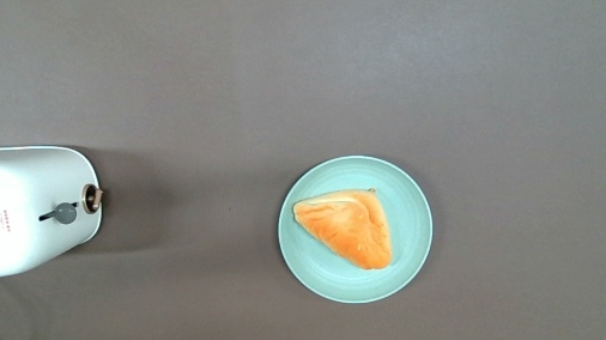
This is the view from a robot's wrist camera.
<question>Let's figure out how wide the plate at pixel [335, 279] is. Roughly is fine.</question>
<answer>Approximately 200 mm</answer>
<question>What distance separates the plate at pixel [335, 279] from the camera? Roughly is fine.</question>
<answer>Approximately 622 mm</answer>
